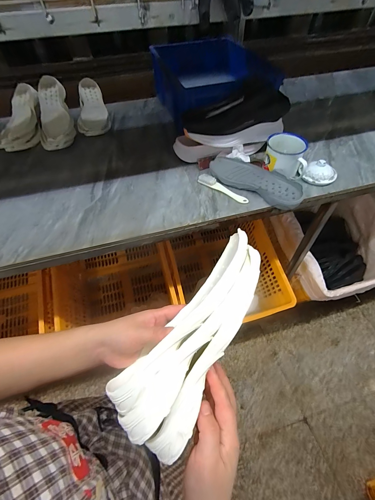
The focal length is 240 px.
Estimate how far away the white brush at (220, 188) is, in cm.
67.4
